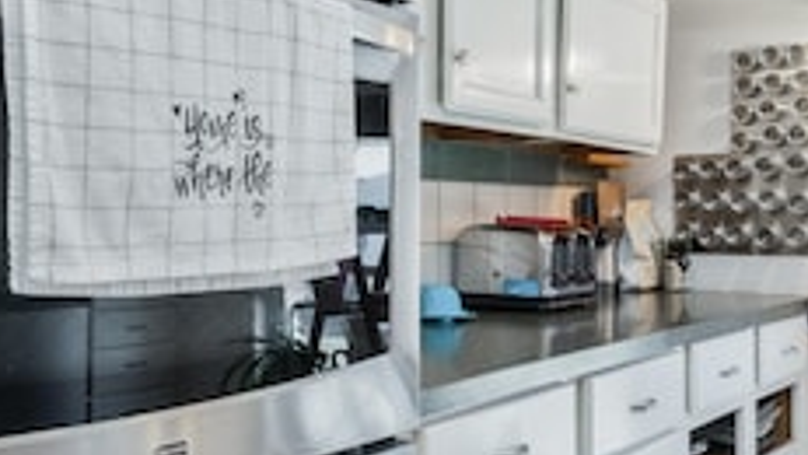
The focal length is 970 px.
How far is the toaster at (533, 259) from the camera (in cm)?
243.4
